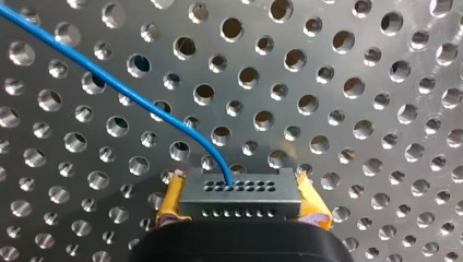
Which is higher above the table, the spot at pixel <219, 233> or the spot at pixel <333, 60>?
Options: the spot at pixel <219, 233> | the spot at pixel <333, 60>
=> the spot at pixel <219, 233>
